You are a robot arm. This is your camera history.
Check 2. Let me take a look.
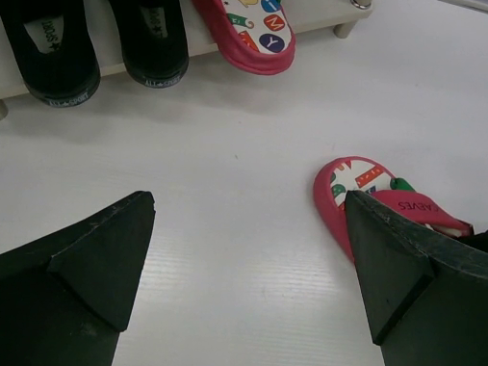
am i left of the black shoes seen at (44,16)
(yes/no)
No.
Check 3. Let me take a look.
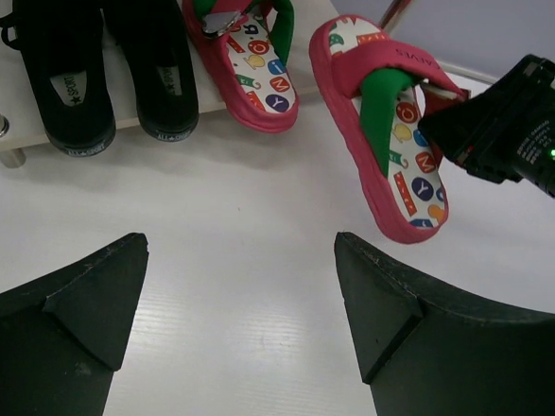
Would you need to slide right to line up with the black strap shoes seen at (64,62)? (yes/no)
No.
